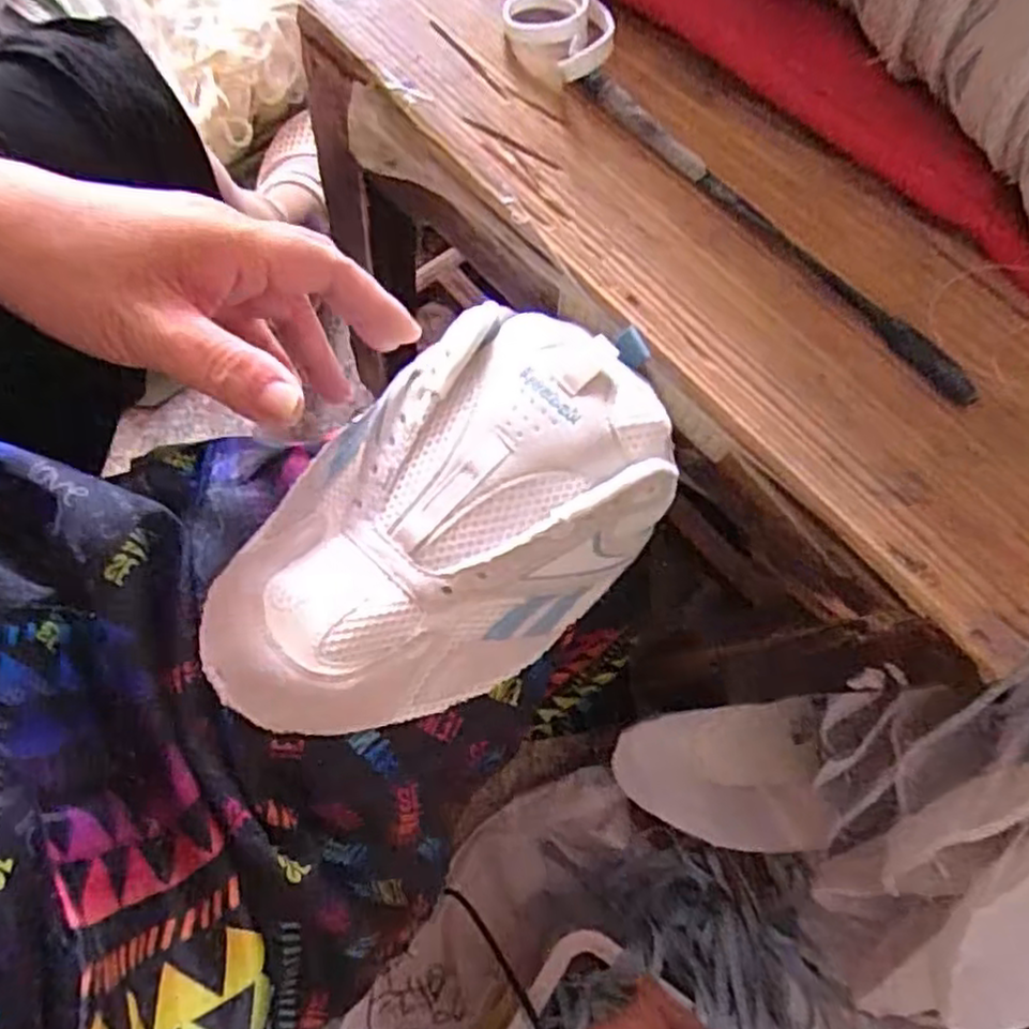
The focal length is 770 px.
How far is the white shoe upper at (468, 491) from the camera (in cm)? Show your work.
Opposite edges: (251, 724), (626, 361)
Actual size parallel to the image plane ≈ 21.6 cm
Size in pixels = √((626 − 251)² + (724 − 361)²) = 522 px
Depth = focal length × actual size / size in pixels = 770 × 21.6 / 522 = 31.9 cm
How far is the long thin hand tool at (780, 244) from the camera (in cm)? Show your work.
Opposite edges: (588, 78), (975, 401)
Actual size parallel to the image plane ≈ 22.5 cm
Size in pixels = √((975 − 588)² + (401 − 78)²) = 504 px
Depth = focal length × actual size / size in pixels = 770 × 22.5 / 504 = 34.4 cm
